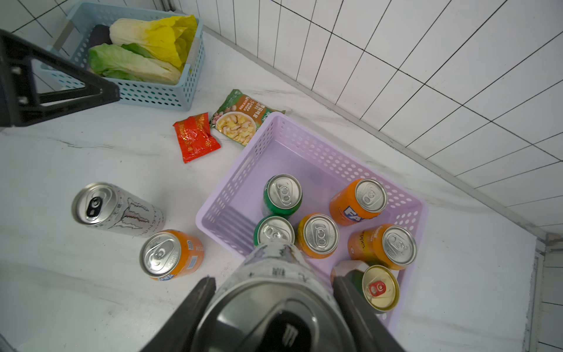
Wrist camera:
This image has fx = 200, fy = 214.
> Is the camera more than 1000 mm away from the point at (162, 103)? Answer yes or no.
no
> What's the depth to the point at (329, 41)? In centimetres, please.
approx. 46.4 cm
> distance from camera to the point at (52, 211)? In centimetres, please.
approx. 37.6 cm
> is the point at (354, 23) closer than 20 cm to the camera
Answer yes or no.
no
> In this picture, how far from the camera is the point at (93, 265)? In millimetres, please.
approx. 353 mm
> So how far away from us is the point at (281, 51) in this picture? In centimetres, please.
approx. 54.4 cm
